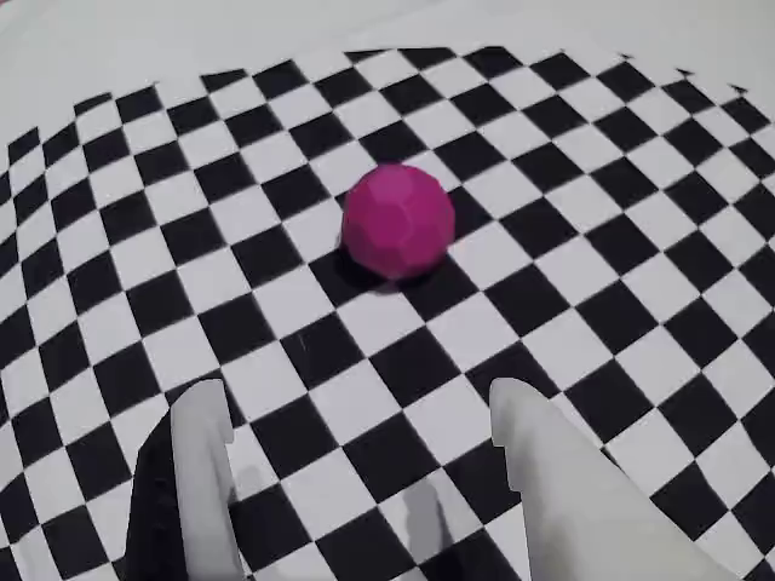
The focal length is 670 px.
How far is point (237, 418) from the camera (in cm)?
18.1
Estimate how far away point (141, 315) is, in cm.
19.5
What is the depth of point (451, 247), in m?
0.213
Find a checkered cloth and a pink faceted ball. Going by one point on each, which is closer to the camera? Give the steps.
Checkered cloth: at (171, 218), depth ≈ 21.8 cm
Pink faceted ball: at (400, 212), depth ≈ 18.3 cm
Compare the depths: 18.3 < 21.8
Answer: pink faceted ball
